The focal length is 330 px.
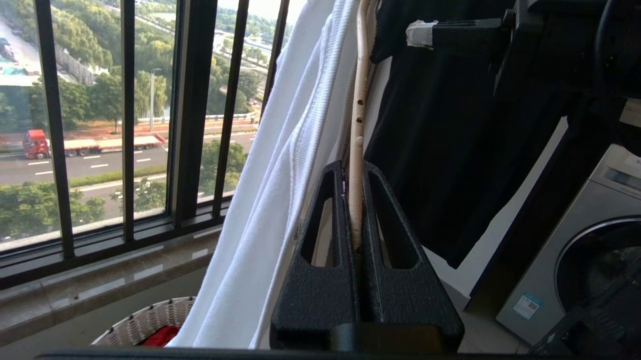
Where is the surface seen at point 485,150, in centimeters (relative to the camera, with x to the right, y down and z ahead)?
(36.8, -7.5, 71.8)

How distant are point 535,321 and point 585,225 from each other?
1.432ft

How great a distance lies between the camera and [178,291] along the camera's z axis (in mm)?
958

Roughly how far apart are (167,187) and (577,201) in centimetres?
138.7

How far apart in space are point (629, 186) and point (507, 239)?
1.391 ft

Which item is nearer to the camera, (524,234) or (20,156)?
(20,156)

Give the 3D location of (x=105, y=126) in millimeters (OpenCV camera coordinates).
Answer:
(-527, -142, 795)

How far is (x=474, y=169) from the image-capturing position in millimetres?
742

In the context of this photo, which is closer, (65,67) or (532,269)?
(65,67)

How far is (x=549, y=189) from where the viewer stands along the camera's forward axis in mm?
1260

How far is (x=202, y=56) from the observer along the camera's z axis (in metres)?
0.841

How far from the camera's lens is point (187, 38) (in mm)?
811

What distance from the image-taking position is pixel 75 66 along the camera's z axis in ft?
2.304

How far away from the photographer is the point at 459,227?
2.653 ft

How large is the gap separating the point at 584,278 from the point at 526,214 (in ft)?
0.975

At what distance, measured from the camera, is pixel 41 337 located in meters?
0.731

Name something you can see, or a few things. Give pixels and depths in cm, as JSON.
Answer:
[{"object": "woven laundry basket", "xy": [145, 319], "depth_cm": 69.6}, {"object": "washing machine", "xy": [591, 239], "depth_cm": 115.3}]
